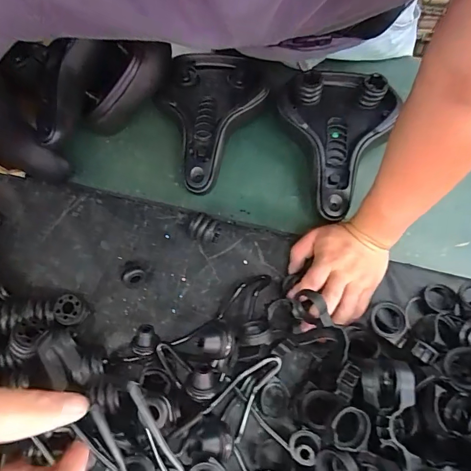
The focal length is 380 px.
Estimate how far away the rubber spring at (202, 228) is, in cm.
53.3
